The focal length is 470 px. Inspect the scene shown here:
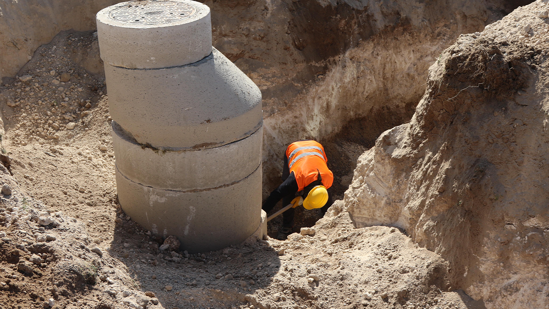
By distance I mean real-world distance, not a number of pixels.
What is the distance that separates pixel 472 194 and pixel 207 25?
267 centimetres

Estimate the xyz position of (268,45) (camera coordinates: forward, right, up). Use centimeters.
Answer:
(776, -9, 178)

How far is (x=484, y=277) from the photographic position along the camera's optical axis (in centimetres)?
383

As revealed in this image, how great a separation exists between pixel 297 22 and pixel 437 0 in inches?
114

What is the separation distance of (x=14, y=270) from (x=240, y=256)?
79.7 inches

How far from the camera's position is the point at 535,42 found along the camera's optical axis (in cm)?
419

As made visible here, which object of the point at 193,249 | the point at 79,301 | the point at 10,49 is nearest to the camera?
the point at 79,301

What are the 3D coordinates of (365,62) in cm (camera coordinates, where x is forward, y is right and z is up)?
(865, 166, 167)

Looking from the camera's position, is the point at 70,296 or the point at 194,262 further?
the point at 194,262

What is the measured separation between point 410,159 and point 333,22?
4.26 m

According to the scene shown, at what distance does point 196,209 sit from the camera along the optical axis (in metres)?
4.42

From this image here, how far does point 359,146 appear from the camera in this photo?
8.88m

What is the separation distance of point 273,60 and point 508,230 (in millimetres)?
4903

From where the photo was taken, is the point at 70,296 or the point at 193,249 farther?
the point at 193,249

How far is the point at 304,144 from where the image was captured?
6.92 meters

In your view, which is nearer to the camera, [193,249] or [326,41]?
[193,249]

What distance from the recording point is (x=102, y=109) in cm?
648

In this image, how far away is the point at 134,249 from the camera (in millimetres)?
4324

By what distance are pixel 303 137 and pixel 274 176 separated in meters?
0.85

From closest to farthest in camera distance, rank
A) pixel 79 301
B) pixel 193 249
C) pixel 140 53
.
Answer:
pixel 79 301
pixel 140 53
pixel 193 249

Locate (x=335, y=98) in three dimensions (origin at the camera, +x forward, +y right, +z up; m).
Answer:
(8.52, 1.10, 1.00)

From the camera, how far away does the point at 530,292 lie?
3.67m

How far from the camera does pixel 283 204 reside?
6.93 m
